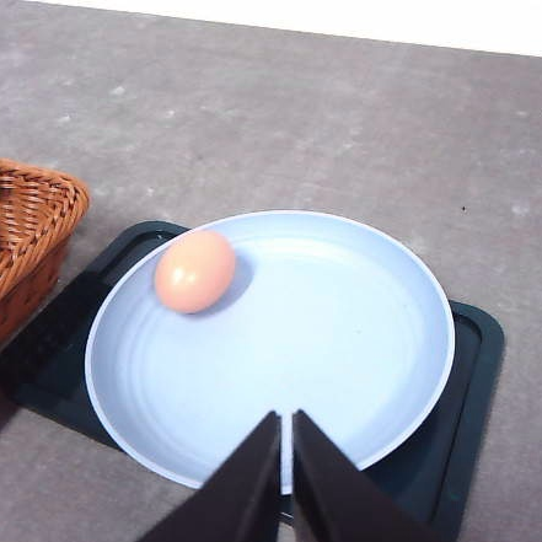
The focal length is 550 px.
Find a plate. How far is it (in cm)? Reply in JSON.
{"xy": [329, 326], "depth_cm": 33.0}
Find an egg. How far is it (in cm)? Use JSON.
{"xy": [193, 275], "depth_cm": 32.1}
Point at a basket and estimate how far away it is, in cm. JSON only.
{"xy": [21, 212], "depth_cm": 37.6}
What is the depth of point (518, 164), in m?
0.454
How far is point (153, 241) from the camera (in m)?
0.401
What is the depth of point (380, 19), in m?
0.620
